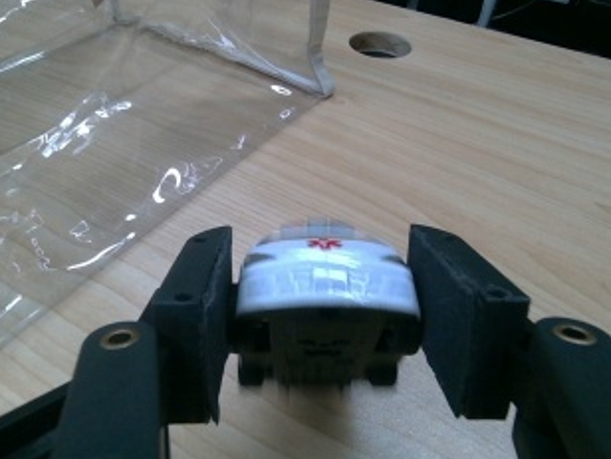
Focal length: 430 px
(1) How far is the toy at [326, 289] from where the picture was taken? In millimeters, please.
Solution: Around 85 mm
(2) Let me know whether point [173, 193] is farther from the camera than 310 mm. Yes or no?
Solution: No
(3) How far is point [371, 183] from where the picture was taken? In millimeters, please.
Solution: Around 229 mm
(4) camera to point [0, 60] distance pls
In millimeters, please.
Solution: Around 292 mm
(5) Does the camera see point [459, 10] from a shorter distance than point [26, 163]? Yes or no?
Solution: No
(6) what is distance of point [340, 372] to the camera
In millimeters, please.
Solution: Around 98 mm
